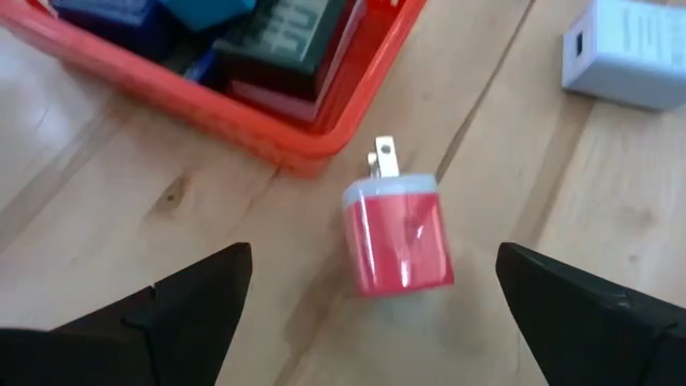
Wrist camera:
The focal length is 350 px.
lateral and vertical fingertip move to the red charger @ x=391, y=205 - right by 0.3 centimeters / up by 1.9 centimeters
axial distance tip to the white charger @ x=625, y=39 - 5.3 centimeters
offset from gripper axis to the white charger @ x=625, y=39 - right by 10.0 centimeters / up by 6.7 centimeters
